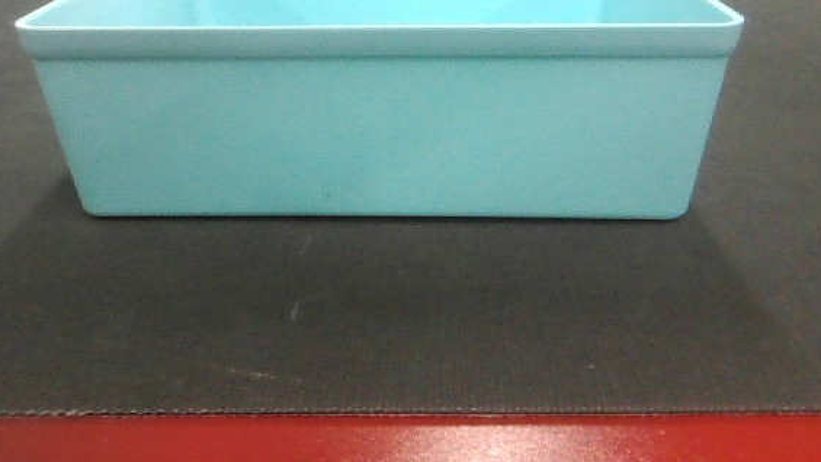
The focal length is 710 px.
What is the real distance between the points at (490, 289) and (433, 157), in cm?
6.9
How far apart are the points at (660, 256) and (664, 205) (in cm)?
2.9
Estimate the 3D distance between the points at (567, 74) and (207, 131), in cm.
16.6
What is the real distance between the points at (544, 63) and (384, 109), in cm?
7.5
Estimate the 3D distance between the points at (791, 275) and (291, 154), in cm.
22.7
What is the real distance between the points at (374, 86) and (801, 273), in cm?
20.2
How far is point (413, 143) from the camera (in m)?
0.334
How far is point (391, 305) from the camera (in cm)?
29.6
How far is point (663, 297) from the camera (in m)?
0.296
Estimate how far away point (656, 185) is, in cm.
33.8
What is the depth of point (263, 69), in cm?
31.8
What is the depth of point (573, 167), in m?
0.334
